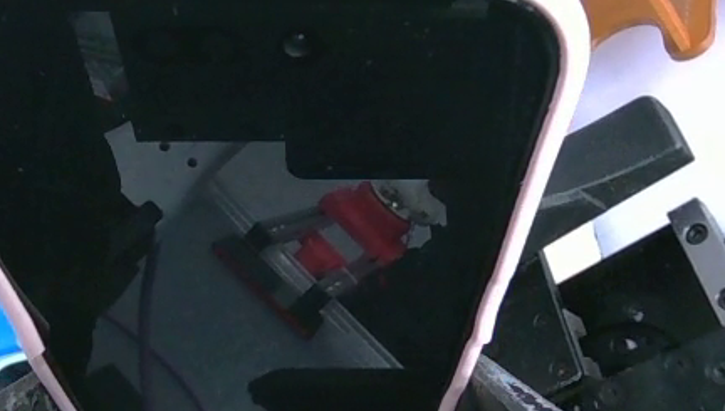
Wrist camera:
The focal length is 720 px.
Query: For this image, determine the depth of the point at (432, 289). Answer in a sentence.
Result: The depth of the point at (432, 289) is 10 cm.
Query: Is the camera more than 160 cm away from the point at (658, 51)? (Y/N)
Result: N
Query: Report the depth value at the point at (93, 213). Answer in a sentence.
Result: Relative to the camera, the point at (93, 213) sits at a depth of 9 cm.
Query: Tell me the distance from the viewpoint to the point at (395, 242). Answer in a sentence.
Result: In camera coordinates, the point at (395, 242) has a depth of 9 cm.
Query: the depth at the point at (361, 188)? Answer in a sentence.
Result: The point at (361, 188) sits 9 cm from the camera.
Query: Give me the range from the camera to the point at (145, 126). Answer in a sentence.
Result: Judging by eye, the point at (145, 126) is 8 cm from the camera.
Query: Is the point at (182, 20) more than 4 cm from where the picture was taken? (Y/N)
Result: Y
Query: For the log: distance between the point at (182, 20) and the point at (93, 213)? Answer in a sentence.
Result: The estimated distance from the point at (93, 213) to the point at (182, 20) is 3 cm.
